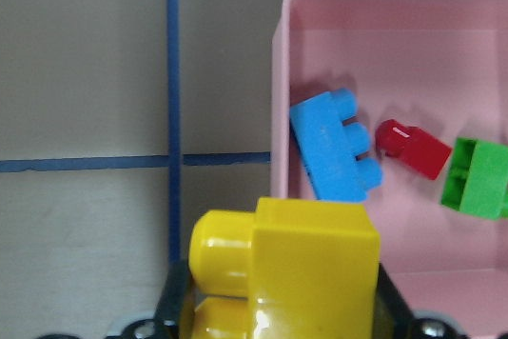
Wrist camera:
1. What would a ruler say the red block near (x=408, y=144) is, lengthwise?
~6.0 cm
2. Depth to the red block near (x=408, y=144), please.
~36.1 cm
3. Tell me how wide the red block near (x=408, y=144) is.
~3.1 cm
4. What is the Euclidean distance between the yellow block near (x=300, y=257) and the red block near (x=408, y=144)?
~25.2 cm
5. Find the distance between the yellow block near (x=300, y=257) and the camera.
~13.6 cm
